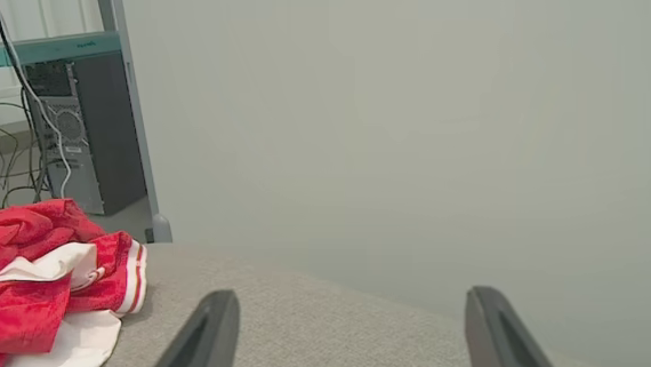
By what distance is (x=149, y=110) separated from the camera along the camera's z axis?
99.5cm

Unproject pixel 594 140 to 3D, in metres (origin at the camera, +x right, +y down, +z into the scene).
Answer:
(0.279, -0.045, 0.582)

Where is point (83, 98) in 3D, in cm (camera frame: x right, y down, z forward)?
(-62.8, -21.6, 152.2)

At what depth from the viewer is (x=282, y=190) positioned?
2.827 ft

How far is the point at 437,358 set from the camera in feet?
1.235

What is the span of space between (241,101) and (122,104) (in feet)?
3.011

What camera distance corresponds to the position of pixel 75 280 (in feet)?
1.354

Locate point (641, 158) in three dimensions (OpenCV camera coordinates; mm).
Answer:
(316, -25, 557)

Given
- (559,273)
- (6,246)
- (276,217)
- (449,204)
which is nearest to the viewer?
(6,246)

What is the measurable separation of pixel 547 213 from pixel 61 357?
1.656 feet

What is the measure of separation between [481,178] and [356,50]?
225mm

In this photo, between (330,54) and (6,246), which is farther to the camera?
(330,54)

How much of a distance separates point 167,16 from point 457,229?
1.822ft

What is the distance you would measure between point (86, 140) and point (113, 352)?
1264 millimetres

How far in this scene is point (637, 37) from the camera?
54.0 centimetres

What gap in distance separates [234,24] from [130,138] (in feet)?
3.201

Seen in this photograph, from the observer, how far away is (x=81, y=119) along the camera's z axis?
1.516 metres

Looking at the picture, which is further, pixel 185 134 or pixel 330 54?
pixel 185 134

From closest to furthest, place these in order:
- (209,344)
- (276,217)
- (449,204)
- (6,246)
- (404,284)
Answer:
1. (209,344)
2. (6,246)
3. (449,204)
4. (404,284)
5. (276,217)

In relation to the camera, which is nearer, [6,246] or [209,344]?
[209,344]

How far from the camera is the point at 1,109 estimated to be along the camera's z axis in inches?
85.73

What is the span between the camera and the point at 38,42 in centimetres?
146.8

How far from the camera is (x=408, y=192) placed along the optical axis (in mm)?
730
